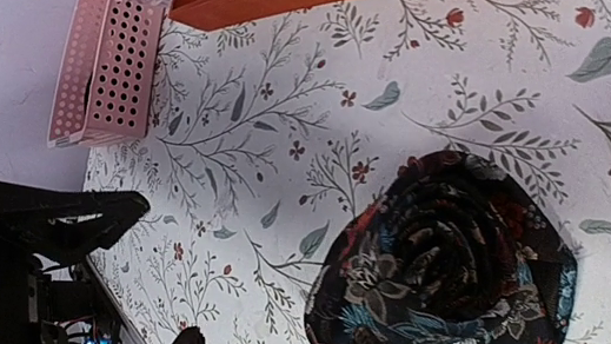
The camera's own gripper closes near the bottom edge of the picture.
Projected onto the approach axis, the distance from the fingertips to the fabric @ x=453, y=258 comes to 6 cm.
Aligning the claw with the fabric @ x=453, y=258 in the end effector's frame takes 8 cm right and 4 cm down.
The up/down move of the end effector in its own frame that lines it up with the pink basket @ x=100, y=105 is 7 cm down.
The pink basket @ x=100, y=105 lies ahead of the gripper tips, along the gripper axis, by 35 cm.
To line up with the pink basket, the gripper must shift left.
